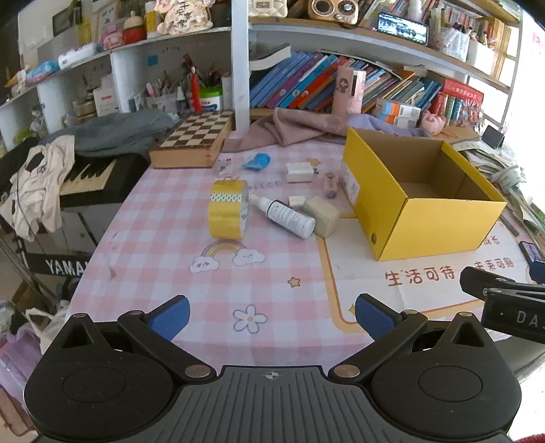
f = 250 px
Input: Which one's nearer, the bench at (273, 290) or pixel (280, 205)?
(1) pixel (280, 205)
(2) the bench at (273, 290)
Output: (2)
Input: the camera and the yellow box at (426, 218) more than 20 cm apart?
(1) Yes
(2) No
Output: (1)
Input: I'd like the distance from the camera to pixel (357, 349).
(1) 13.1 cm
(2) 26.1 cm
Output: (2)
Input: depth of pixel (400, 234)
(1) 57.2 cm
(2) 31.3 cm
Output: (2)
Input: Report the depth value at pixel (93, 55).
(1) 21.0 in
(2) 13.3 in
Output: (1)
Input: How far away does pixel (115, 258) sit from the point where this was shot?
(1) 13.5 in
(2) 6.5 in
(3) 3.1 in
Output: (1)
